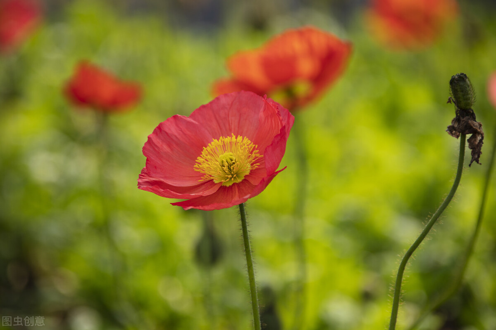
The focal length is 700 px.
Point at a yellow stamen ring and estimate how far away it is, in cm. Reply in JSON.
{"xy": [227, 160], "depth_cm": 29.7}
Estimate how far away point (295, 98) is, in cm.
46.1
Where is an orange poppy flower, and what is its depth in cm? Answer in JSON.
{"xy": [288, 67], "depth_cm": 43.1}
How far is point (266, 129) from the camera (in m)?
0.30
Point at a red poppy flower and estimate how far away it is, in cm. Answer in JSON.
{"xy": [216, 152], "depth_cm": 30.5}
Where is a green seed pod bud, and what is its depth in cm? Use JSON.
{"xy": [462, 91], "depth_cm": 26.4}
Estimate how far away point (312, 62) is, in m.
0.43
